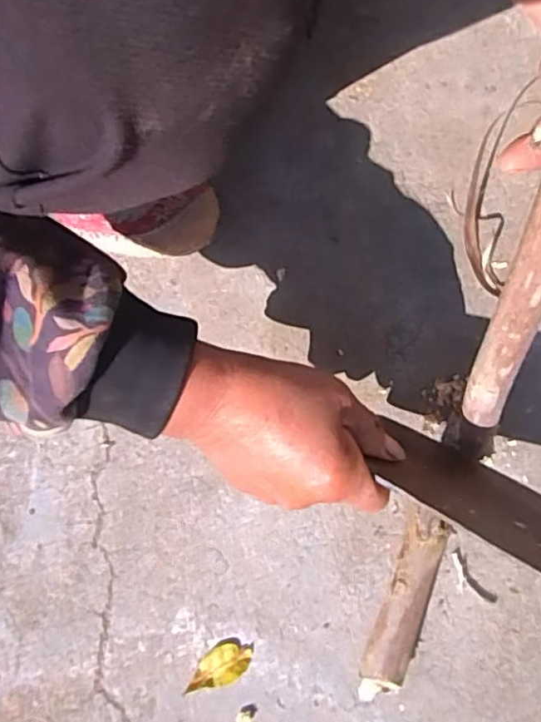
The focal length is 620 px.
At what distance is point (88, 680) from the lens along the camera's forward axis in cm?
43.0

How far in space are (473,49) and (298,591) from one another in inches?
17.63

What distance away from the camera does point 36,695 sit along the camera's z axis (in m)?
0.429

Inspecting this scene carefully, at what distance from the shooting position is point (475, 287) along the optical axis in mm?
457

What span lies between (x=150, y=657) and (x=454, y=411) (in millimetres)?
265

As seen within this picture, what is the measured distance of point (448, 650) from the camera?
0.418m

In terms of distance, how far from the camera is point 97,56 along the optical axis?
12.5cm

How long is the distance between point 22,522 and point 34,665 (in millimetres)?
91

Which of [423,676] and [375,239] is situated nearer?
[423,676]

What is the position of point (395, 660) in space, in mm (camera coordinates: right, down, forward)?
(78, 183, 395)

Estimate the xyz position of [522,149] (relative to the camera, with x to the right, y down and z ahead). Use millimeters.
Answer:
(93, -78, 220)

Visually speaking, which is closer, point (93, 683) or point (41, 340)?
point (41, 340)

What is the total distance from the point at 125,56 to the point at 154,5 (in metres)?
0.012

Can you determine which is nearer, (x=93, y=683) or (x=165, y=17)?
(x=165, y=17)

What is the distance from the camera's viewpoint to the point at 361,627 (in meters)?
0.425

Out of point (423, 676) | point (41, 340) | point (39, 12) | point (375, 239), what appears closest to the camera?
point (39, 12)

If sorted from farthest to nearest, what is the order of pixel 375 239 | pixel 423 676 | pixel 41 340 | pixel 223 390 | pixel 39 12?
1. pixel 375 239
2. pixel 423 676
3. pixel 223 390
4. pixel 41 340
5. pixel 39 12

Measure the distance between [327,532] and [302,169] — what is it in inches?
10.84

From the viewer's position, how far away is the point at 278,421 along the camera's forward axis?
0.313 metres

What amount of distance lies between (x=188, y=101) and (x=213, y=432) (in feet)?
0.666

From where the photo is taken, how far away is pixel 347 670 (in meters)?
0.421

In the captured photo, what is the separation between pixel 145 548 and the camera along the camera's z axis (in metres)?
0.443

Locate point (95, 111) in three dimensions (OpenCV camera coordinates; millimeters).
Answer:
(-38, -55, 133)
